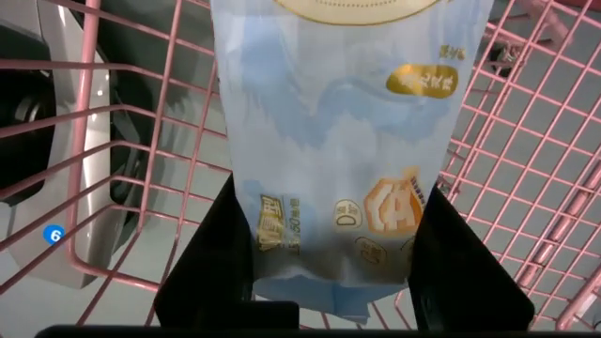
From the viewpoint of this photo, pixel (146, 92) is 73.9 cm away.
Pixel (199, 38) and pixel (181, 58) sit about 6.6 cm from each other.
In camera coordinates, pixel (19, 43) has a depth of 51.8 cm.
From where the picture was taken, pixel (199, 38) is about 71.1 cm away.
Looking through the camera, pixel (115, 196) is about 64.4 cm away.
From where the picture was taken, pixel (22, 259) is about 65.9 cm away.
